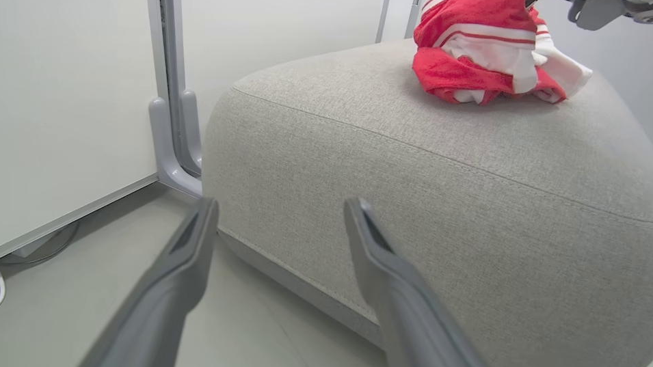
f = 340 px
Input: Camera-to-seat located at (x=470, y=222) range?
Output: 30.9 cm
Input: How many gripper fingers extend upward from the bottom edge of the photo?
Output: Two gripper fingers extend from the bottom edge.
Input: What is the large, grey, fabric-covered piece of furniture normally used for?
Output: Sitting on.
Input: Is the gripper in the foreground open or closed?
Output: It is open.
